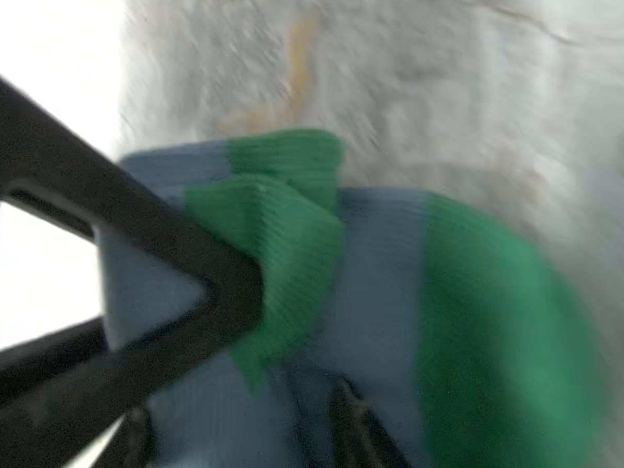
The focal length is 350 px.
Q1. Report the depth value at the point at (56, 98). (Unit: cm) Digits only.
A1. 13.1

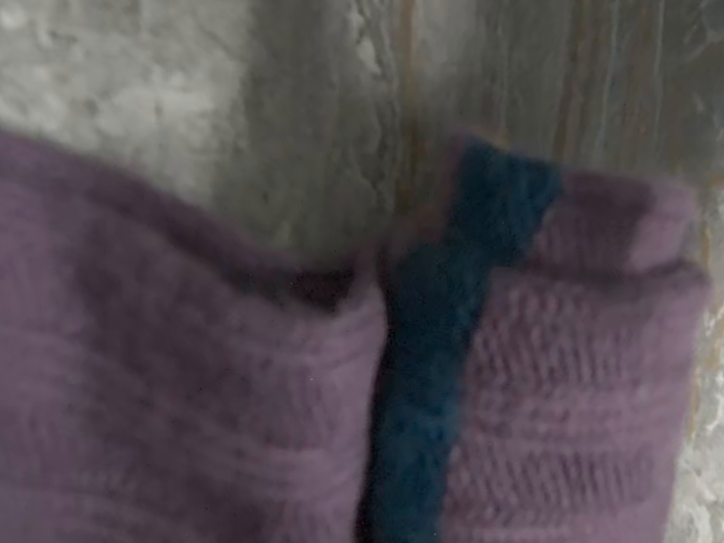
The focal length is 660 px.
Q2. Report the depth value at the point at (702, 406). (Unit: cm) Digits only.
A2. 11.7

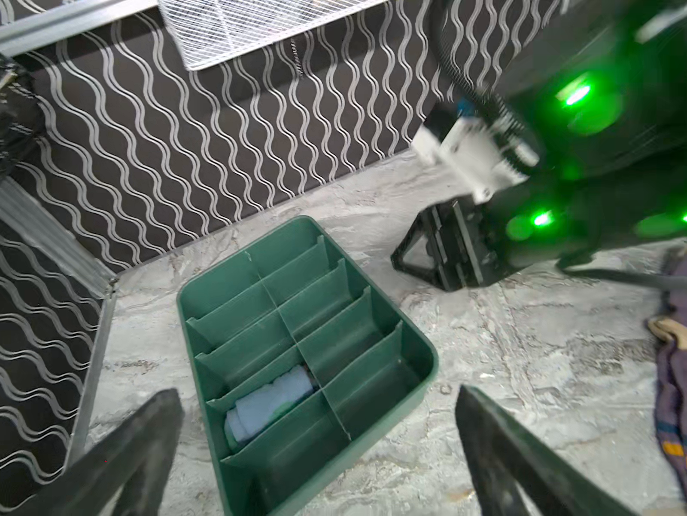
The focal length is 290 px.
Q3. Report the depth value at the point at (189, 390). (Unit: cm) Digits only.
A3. 41.1

